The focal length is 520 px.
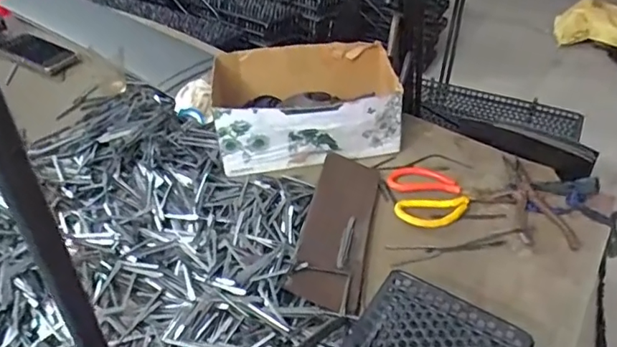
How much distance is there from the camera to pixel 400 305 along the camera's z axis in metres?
0.505

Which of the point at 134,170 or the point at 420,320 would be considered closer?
the point at 420,320

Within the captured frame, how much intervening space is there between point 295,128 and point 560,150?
386mm

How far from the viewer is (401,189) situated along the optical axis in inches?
29.22

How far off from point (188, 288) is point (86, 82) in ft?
1.863

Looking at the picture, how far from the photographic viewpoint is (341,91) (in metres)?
0.930

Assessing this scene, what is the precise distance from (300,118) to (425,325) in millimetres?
356

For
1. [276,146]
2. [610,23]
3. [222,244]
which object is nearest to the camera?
[222,244]

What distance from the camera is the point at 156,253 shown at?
0.651 metres

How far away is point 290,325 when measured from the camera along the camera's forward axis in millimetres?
554

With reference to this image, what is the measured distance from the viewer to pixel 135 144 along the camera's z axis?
82.0cm

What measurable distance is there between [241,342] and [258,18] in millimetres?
1004

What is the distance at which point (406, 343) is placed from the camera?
47.6 cm

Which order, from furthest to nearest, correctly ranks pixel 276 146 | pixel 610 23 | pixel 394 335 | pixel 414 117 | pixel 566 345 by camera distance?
pixel 610 23, pixel 414 117, pixel 276 146, pixel 566 345, pixel 394 335

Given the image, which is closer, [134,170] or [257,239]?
[257,239]

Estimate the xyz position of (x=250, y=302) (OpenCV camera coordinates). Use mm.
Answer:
(-64, 141, 566)

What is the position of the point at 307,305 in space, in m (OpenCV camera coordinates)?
(-0.001, 0.148, 0.579)

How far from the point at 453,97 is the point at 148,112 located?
64.3cm

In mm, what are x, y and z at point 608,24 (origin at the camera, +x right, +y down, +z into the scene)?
(1216, -607, 2095)

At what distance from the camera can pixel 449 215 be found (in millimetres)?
695

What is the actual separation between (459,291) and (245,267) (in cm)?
25.6

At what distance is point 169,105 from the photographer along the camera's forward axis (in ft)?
3.048

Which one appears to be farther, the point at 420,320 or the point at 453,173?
the point at 453,173
